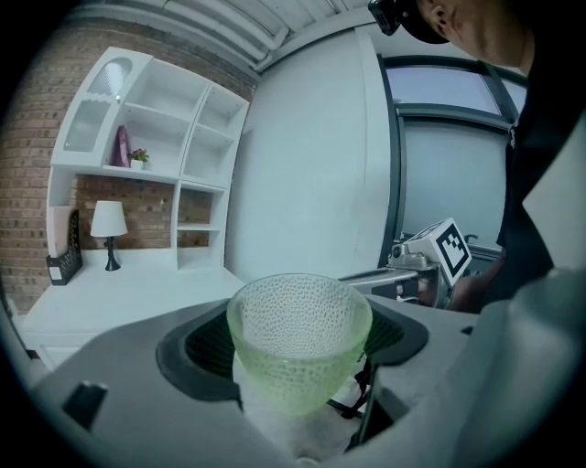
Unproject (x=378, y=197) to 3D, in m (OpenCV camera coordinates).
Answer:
(0.315, -0.129, 0.464)

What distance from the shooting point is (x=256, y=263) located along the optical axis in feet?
2.915

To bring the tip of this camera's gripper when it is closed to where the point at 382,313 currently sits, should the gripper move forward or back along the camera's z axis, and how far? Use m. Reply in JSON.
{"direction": "back", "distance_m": 0.047}

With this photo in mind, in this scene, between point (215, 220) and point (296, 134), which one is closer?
point (296, 134)

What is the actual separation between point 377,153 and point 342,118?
269 millimetres

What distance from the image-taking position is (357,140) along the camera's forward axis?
50.3cm

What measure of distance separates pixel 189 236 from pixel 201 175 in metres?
0.457

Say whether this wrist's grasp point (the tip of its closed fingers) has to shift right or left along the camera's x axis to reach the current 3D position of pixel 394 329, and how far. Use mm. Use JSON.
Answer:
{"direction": "right", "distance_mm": 43}

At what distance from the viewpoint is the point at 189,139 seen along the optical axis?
536 mm

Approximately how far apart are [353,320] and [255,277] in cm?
90.3

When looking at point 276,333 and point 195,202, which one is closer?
point 276,333

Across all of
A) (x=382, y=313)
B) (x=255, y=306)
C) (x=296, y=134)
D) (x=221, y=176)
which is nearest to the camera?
(x=382, y=313)

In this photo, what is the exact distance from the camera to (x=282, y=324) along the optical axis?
4.09 inches

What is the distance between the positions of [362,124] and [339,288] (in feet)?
2.296

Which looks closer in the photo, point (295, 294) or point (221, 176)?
point (295, 294)

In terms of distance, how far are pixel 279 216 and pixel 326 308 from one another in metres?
0.691

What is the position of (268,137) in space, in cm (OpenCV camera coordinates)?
(-17.8, -66.0, 84.1)

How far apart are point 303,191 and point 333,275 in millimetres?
425

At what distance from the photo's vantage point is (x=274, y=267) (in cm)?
78.9

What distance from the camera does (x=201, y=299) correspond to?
473mm

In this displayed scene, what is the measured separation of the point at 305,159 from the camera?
666 millimetres

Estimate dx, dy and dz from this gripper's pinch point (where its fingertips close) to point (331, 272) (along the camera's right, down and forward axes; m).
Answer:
(0.155, 0.124, 0.468)

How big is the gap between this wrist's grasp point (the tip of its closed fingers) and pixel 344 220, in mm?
492

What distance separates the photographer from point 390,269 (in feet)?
0.604

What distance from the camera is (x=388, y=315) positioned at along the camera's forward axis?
60 mm

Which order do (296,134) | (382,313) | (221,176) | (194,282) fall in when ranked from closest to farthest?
(382,313)
(194,282)
(296,134)
(221,176)

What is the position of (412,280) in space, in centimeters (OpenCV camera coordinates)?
(14.5, 5.9, 13.5)
